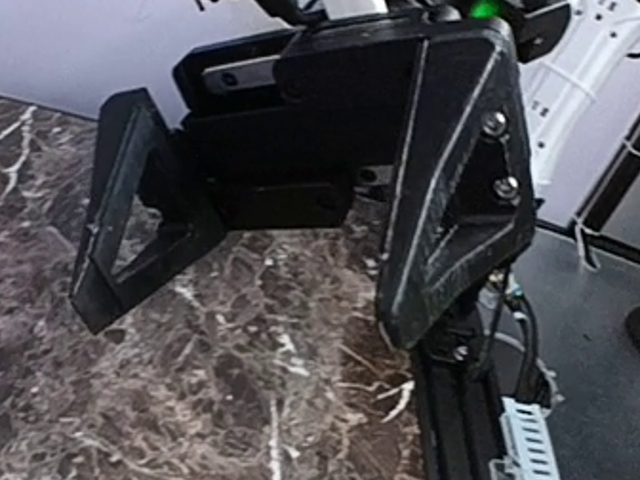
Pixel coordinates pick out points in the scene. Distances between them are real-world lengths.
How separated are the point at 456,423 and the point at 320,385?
0.117 meters

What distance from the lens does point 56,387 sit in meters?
0.404

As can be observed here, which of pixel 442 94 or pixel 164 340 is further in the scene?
pixel 164 340

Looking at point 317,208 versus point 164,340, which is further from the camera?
point 164,340

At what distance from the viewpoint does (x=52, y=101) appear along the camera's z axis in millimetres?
739

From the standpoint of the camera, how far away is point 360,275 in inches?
24.37

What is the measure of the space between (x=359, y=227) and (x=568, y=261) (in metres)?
0.295

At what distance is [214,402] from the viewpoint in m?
0.442

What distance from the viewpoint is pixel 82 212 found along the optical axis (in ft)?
1.795

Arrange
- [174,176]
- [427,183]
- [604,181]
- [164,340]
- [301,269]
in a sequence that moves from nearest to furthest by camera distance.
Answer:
1. [427,183]
2. [174,176]
3. [164,340]
4. [301,269]
5. [604,181]

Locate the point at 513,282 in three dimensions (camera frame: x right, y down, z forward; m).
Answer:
(0.203, 0.044, 0.667)

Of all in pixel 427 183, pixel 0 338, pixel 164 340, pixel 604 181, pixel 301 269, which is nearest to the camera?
pixel 427 183

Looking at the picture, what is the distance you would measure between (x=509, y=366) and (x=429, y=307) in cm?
47.7

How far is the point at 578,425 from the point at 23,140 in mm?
598

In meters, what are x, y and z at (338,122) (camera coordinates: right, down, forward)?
(0.006, -0.037, 0.206)

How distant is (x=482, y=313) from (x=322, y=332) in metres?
0.179

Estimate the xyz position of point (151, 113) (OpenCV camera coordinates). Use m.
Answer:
(-0.053, -0.041, 0.201)

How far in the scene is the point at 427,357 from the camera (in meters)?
0.558

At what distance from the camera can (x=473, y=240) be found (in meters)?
0.170

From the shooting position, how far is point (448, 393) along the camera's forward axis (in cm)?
53.2

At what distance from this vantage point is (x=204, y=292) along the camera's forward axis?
1.732 ft

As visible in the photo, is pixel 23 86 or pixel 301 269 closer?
pixel 301 269

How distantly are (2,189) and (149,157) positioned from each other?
1.322 ft
